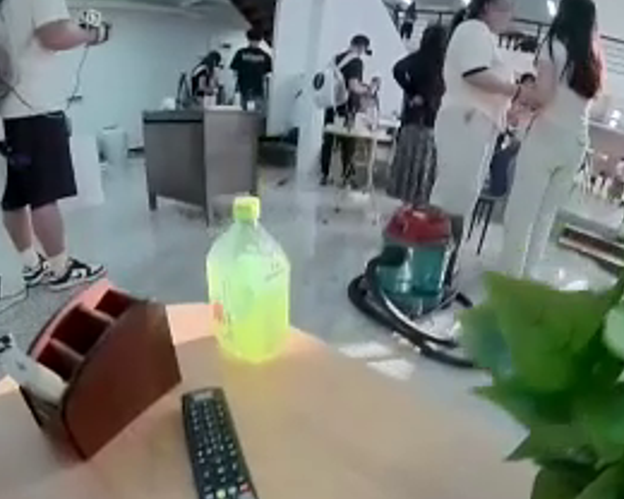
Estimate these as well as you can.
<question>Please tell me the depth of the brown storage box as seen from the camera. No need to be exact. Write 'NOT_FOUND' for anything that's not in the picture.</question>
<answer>Somewhere near 33 cm.</answer>
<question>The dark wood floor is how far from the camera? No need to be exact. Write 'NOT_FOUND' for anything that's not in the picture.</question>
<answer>NOT_FOUND</answer>
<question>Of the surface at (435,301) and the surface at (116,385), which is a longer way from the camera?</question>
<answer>The surface at (435,301).</answer>
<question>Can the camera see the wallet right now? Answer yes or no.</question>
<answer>No</answer>
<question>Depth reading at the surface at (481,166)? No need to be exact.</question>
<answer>177 cm.</answer>
